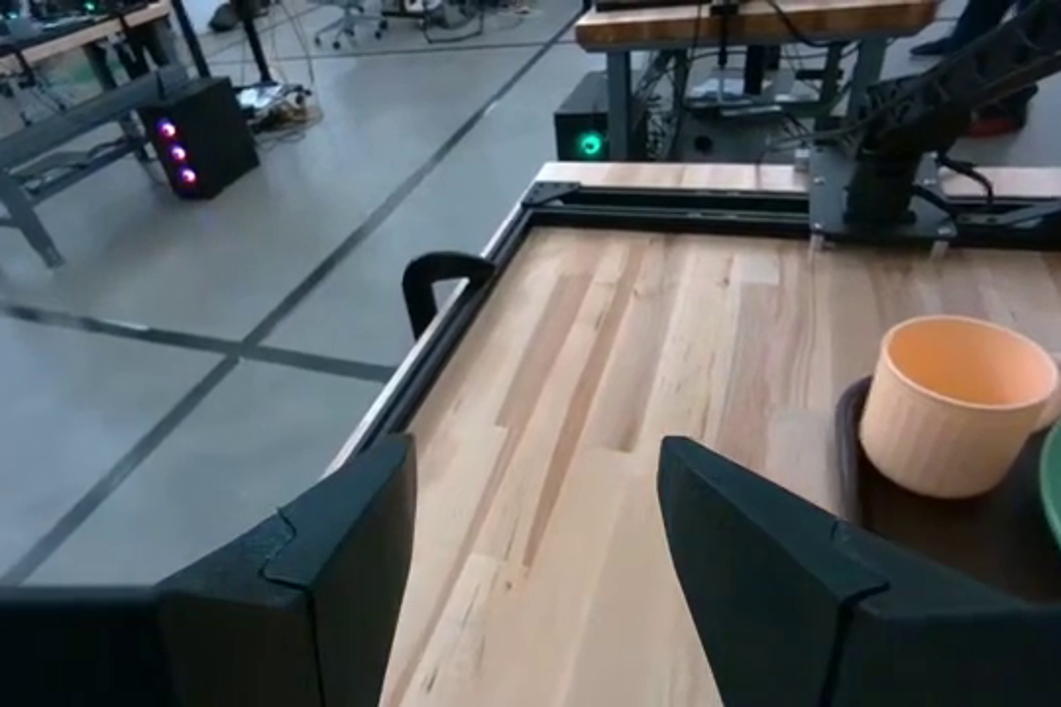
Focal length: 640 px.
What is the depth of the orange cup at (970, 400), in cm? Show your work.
Physical size ≈ 11.1 cm
Edge pixels: (939, 496), (996, 324)
Size in pixels = sqrt((996 - 939)^2 + (496 - 324)^2) = 181 px
Distance = focal length * physical size / size in pixels = 640 * 11.1 / 181 = 39.2 cm
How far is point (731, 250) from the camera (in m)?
0.667
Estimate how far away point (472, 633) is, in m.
0.387
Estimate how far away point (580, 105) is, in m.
2.092
